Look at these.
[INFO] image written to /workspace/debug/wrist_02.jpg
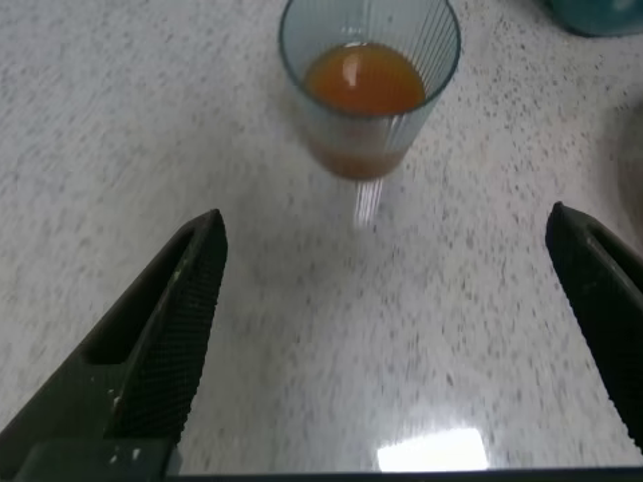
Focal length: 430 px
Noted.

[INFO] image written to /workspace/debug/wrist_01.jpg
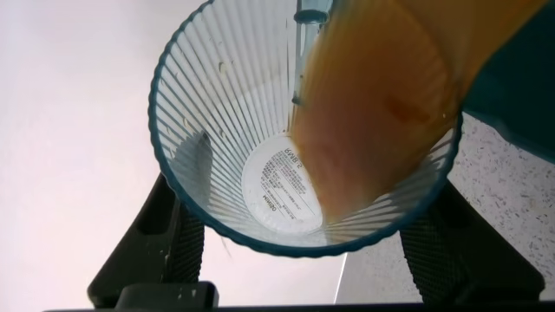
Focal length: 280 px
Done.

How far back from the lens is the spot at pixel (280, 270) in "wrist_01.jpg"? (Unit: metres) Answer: 0.58 metres
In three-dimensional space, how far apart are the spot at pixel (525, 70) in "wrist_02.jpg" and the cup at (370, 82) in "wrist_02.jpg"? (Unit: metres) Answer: 0.15 metres
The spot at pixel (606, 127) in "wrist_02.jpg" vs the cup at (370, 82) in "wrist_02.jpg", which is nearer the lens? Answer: the cup at (370, 82) in "wrist_02.jpg"
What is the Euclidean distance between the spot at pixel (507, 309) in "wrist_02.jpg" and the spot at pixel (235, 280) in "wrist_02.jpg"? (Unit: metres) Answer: 0.18 metres
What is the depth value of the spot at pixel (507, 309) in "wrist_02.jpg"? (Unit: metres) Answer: 0.27 metres
